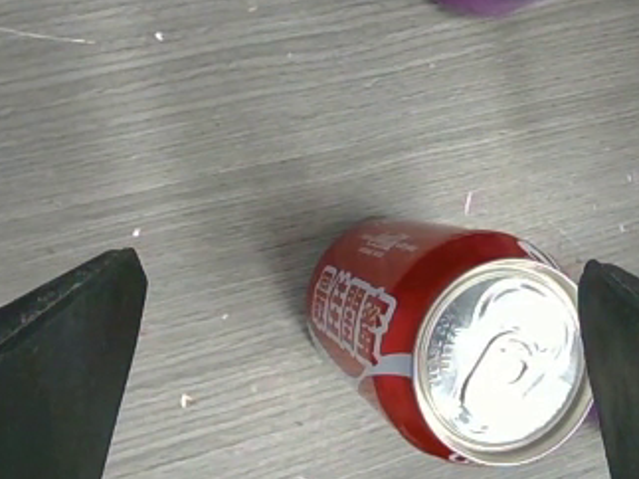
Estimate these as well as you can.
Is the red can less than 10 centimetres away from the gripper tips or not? yes
